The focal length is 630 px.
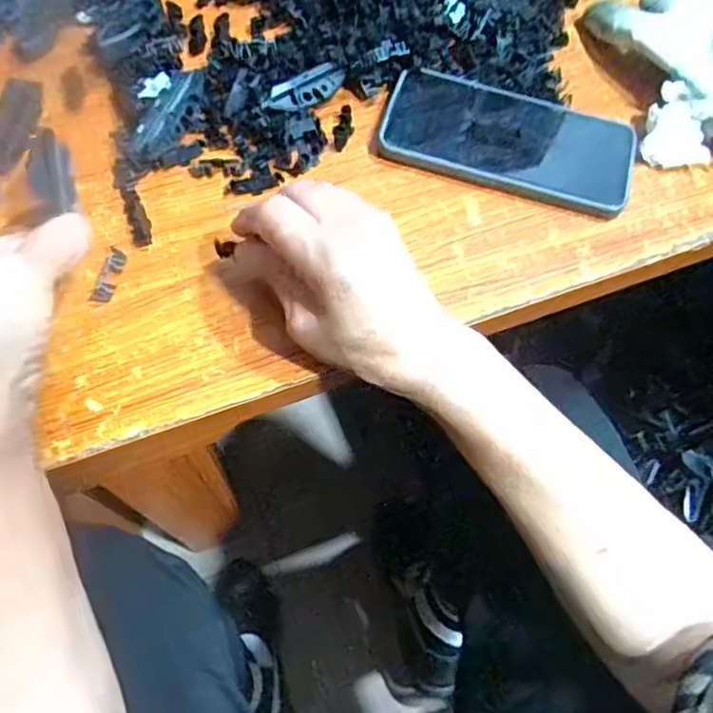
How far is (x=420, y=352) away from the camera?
319 mm

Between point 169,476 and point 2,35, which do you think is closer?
point 2,35

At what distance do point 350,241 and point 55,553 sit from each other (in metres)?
0.194

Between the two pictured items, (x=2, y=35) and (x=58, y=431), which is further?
(x=2, y=35)

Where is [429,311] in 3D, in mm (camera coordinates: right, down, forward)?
(39, -24, 335)

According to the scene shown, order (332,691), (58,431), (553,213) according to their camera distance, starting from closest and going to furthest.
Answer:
(58,431) < (553,213) < (332,691)

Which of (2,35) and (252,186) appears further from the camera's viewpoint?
(2,35)

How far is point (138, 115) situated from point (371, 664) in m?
0.714

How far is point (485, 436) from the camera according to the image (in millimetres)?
322

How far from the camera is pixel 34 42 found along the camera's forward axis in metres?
0.445

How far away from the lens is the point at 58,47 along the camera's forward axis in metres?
0.448

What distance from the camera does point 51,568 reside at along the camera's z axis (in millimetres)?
267

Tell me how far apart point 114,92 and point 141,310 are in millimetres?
170

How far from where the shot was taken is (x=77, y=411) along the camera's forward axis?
1.092 ft

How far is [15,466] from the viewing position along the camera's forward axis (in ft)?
0.861

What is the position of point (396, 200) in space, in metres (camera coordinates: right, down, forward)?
(0.026, -0.099, 0.397)

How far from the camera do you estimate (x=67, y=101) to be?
43.0 centimetres

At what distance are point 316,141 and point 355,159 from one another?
0.093ft

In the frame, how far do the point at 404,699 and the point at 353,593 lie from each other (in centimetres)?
14.4

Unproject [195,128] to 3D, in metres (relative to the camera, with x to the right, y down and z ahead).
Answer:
(-0.105, -0.148, 0.409)

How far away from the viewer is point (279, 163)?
0.404 m

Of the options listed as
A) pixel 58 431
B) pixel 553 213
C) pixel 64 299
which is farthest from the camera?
pixel 553 213

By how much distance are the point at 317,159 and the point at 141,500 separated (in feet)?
1.781
